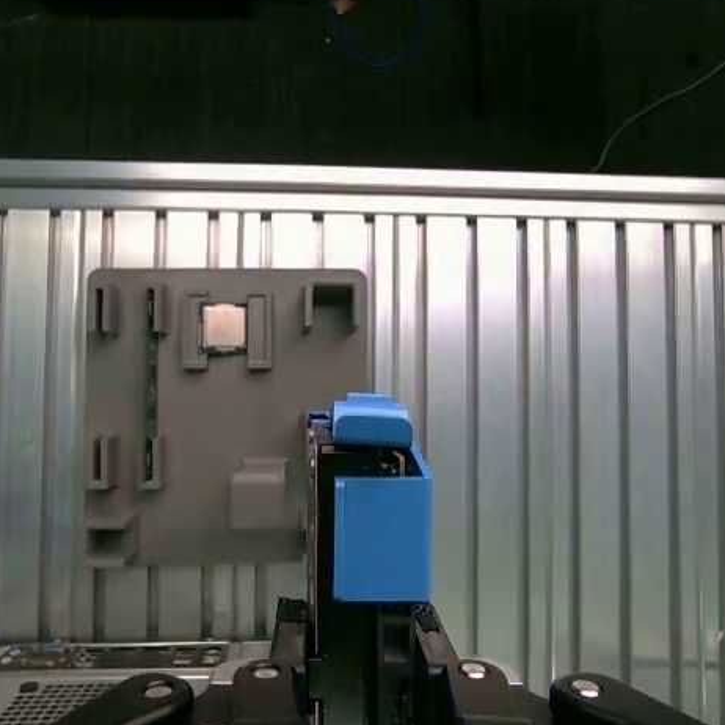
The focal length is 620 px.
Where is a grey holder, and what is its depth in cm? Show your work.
Position in the image: (212, 361)
Endpoints: (225, 270), (225, 562)
Size in the image = 562 - 270 = 292 px
True size ≈ 21.4 cm
Depth = focal length · true size / size in the image = 620 · 21.4 / 292 = 45.4 cm
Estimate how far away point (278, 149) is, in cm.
130.0
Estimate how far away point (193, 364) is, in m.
0.445
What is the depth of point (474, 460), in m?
0.469
